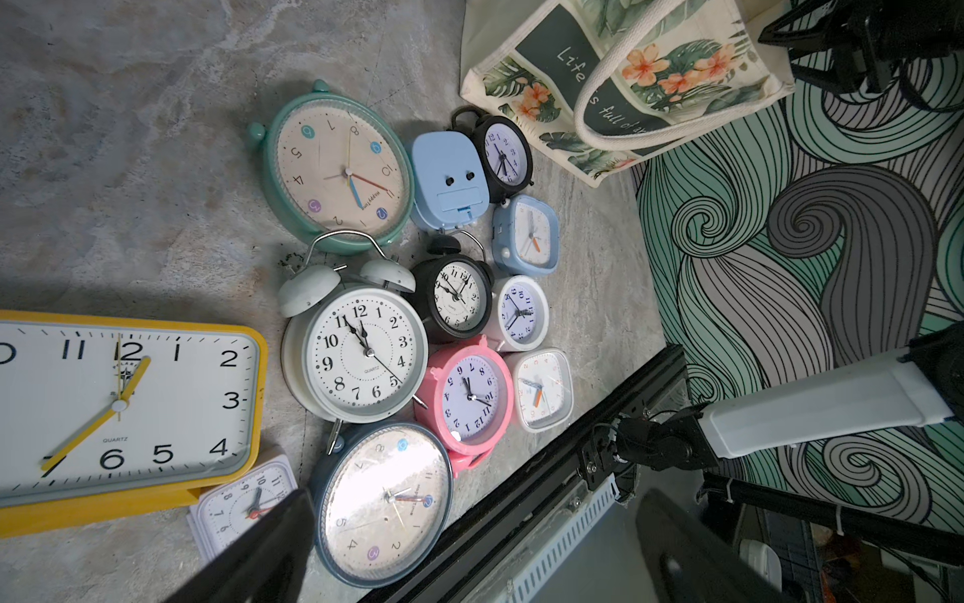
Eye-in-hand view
Input: Relative to the camera, is the yellow clock seen at (132, 400) closer or farther than the white alarm clock seen at (517, 327)?
Output: closer
Input: Moving the yellow clock seen at (132, 400) toward the white alarm clock seen at (517, 327): is that a move to the left or to the right in this view?
Output: right
